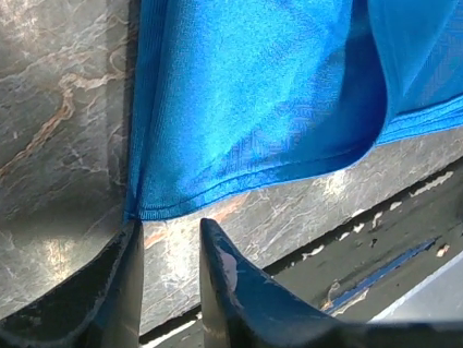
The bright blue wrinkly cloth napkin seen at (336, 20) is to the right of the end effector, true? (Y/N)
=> Y
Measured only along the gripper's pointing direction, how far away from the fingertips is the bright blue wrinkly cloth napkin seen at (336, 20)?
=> 0.056 m along the approach axis.
